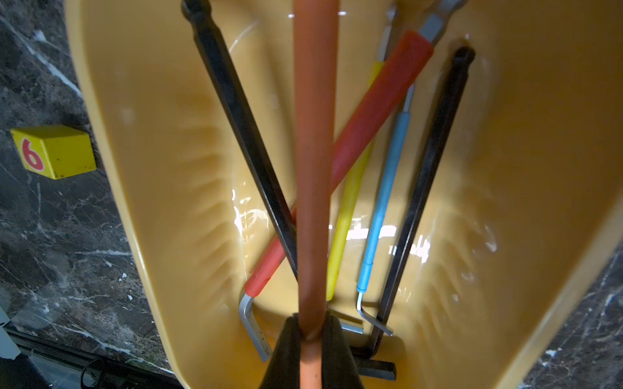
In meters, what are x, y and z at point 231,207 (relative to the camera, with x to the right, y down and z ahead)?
(-0.054, 0.006, 0.154)

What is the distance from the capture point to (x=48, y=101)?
0.169m

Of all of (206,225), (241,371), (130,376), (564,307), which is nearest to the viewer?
(564,307)

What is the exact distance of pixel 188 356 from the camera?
13.4 cm

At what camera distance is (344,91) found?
0.113 m

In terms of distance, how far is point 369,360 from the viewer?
16.8 centimetres

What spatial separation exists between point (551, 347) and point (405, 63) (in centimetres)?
19.1

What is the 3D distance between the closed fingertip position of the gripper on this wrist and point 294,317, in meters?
0.010

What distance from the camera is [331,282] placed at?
6.12 inches

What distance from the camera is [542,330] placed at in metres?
0.071

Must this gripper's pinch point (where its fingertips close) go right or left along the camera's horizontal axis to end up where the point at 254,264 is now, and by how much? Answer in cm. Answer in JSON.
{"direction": "left", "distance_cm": 4.2}

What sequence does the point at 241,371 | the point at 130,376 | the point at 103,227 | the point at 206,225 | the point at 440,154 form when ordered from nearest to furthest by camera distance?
the point at 440,154
the point at 206,225
the point at 241,371
the point at 103,227
the point at 130,376

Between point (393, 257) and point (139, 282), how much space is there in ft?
0.833

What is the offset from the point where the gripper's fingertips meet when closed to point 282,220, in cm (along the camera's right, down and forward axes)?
(-1.3, -4.0, 1.4)

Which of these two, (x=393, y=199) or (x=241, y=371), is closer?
(x=393, y=199)

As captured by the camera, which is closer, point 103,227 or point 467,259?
point 467,259

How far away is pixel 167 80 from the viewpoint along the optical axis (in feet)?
0.315

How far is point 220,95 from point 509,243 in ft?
0.434

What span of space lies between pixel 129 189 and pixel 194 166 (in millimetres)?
35

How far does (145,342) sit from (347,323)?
27.0cm

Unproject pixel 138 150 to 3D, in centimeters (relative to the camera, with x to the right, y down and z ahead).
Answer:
(-7.0, -1.8, 9.0)

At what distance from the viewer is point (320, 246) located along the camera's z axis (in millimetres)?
70

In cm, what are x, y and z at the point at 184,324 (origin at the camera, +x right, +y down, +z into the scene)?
(-7.3, 7.0, 12.8)

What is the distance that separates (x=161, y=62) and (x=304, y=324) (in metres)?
0.114

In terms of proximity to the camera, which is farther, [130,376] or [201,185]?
[130,376]

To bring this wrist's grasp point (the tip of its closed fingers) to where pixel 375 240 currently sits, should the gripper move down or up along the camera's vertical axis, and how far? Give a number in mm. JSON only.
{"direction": "up", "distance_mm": 26}

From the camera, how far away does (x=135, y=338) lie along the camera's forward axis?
277mm
